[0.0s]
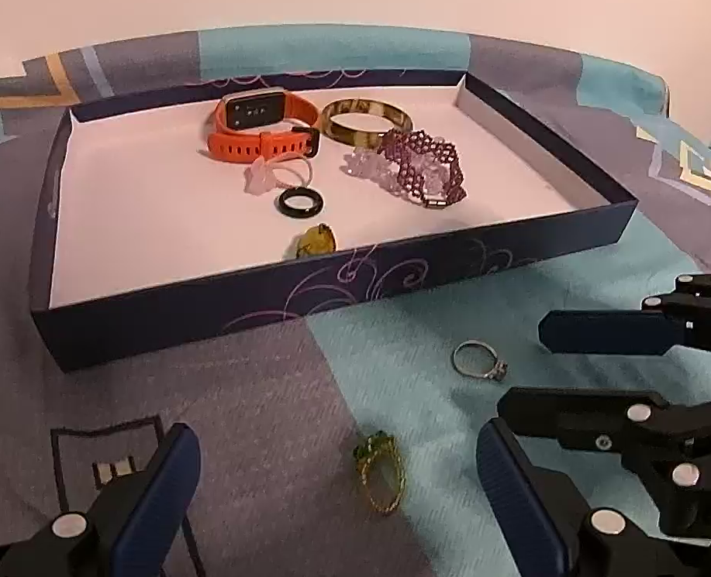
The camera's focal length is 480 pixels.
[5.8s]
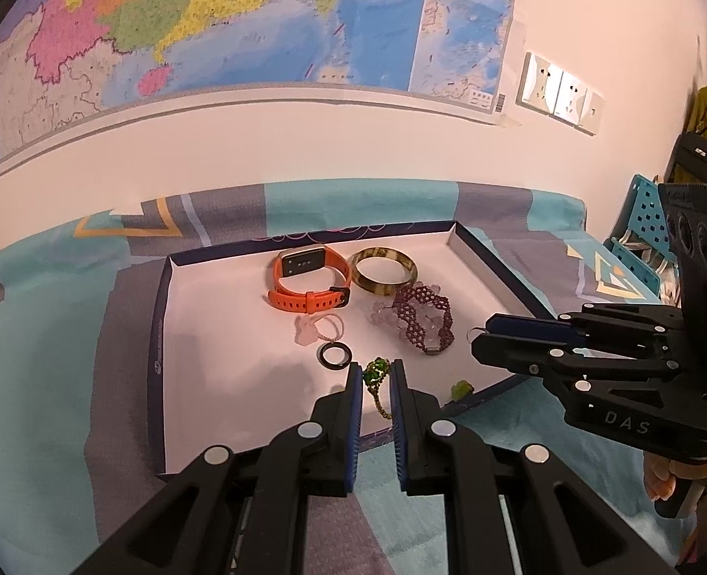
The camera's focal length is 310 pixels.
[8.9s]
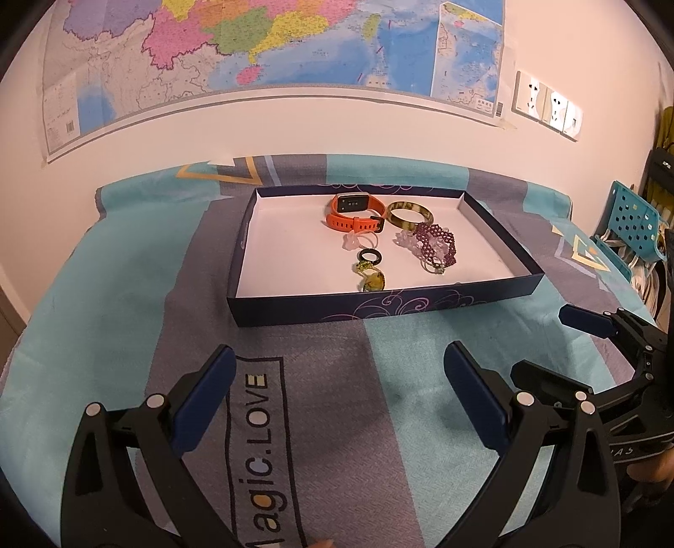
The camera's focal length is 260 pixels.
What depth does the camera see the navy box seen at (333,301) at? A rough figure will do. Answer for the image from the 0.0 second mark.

Approximately 7 in.

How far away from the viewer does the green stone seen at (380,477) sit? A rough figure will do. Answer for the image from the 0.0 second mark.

Roughly 6 in from the viewpoint.

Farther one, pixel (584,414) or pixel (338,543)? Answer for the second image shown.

It would be pixel (338,543).

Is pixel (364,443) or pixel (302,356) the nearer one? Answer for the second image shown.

Pixel (364,443) is closer.

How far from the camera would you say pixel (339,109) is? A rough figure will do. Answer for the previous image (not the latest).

11 in from the camera.

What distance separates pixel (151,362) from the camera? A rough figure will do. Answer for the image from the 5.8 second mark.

About 6 in.

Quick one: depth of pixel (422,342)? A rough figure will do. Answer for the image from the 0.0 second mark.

Estimated at 7 in.

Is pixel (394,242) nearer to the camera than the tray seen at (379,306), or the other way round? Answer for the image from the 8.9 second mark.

That's the tray seen at (379,306).

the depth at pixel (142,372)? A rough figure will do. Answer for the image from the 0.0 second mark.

It's about 6 in away.

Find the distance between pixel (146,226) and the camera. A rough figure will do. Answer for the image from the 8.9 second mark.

11 in from the camera.

